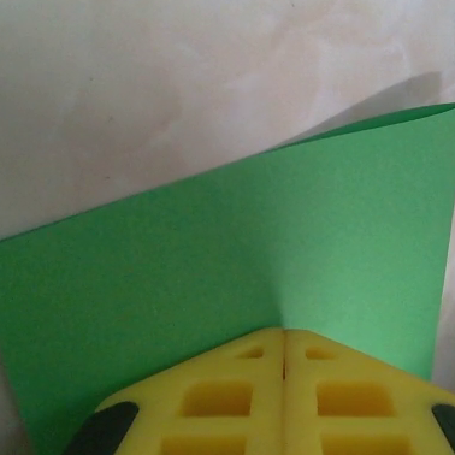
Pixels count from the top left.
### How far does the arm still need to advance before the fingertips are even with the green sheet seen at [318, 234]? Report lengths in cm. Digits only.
0.9

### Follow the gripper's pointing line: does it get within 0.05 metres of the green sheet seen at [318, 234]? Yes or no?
yes

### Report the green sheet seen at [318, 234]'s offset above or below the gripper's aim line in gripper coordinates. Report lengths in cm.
2.3 up

